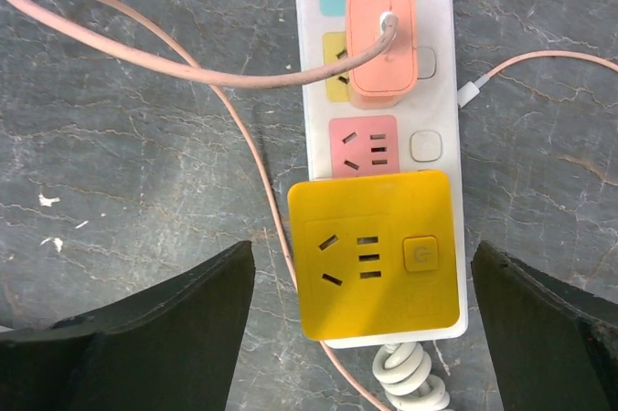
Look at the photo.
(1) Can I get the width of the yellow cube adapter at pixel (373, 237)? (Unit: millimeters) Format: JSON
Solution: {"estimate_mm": 58}
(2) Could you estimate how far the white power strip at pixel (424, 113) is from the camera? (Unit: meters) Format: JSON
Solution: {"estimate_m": 0.20}
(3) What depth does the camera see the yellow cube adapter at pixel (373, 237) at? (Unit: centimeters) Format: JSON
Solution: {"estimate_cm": 14}
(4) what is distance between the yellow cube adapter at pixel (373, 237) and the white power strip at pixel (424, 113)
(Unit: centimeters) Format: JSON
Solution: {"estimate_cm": 8}
